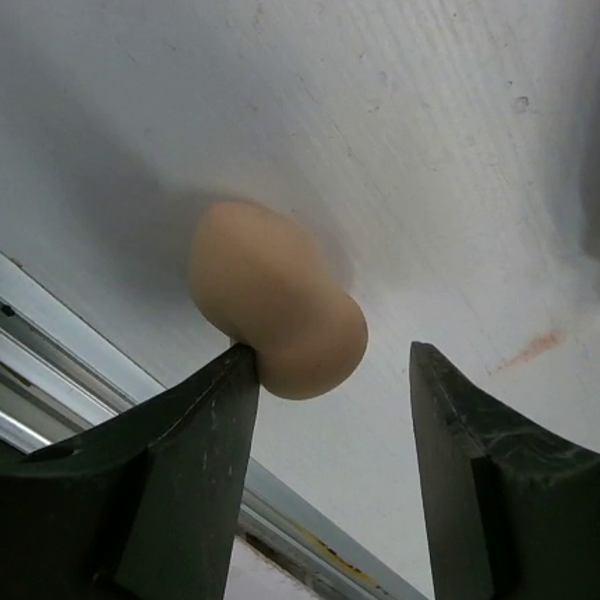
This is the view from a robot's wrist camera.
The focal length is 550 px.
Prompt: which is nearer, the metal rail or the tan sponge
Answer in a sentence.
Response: In the depth comparison of the metal rail and the tan sponge, the closer one is the tan sponge.

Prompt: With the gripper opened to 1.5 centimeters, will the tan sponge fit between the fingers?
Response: No.

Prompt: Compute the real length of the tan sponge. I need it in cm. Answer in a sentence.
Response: The length of the tan sponge is about 5.6 centimeters.

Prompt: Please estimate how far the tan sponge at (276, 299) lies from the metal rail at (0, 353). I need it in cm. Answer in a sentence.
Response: A string stretched from the tan sponge to the metal rail would measure 10.0 centimeters.

